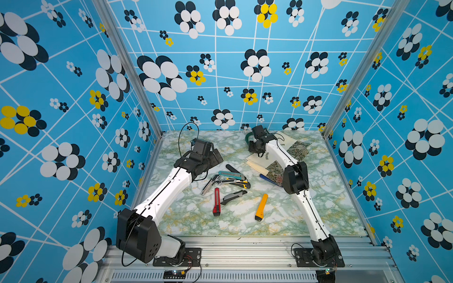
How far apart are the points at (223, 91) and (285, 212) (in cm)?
75.0
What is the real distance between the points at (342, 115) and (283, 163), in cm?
64.5
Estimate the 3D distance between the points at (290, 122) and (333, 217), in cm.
63.1
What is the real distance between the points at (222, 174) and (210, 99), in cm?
46.6
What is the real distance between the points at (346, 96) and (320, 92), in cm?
14.4
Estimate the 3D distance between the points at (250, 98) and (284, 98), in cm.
20.4
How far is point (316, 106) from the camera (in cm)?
109.8
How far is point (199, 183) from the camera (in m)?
0.98
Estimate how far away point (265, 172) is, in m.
1.00
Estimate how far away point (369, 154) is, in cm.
87.5
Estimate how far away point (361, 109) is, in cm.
93.0
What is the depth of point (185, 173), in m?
0.54
